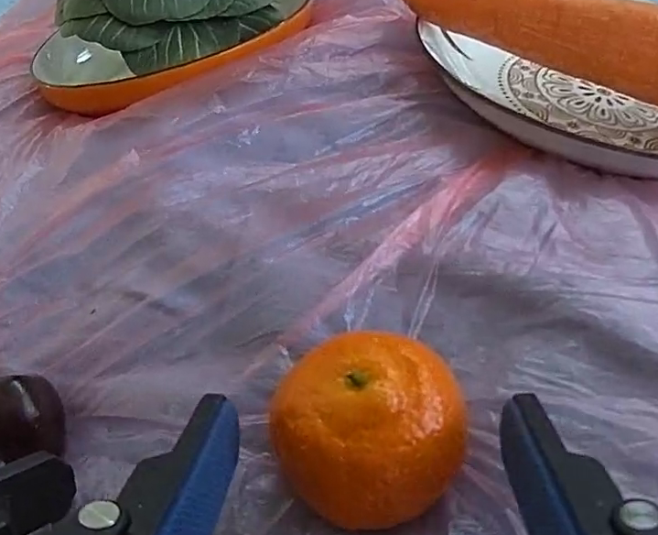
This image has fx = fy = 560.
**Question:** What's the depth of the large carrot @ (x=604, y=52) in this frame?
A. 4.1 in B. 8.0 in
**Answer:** B

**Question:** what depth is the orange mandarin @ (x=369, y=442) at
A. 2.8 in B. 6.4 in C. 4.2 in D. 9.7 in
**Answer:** C

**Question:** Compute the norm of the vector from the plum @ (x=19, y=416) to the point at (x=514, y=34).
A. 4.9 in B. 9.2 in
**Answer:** B

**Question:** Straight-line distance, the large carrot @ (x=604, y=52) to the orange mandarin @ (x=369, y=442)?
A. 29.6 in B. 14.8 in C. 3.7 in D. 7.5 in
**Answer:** D

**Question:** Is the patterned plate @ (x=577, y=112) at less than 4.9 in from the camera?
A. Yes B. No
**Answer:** B

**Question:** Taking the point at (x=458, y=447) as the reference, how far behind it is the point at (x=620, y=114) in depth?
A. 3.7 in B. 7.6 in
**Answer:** A

